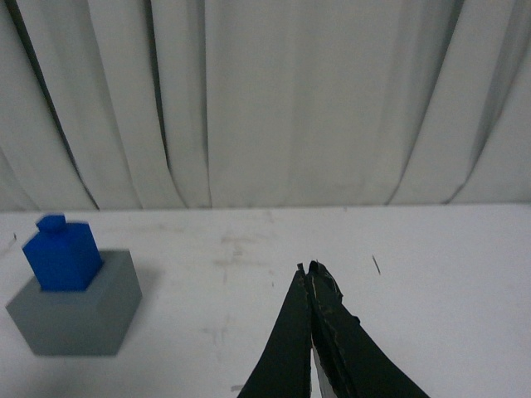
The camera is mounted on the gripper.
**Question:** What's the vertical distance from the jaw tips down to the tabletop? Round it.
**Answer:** Approximately 26 cm.

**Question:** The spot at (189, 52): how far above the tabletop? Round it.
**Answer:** Approximately 28 cm.

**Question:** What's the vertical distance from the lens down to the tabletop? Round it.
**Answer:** Approximately 33 cm.

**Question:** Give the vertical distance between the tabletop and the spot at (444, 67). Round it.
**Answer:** Approximately 26 cm.

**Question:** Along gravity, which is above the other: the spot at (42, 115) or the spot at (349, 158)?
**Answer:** The spot at (42, 115).

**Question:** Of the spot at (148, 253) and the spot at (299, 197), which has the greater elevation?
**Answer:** The spot at (299, 197).

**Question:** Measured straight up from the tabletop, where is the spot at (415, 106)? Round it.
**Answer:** Approximately 20 cm.

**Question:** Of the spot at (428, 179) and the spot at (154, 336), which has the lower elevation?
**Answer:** The spot at (154, 336).

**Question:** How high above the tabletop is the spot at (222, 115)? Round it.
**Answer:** Approximately 19 cm.

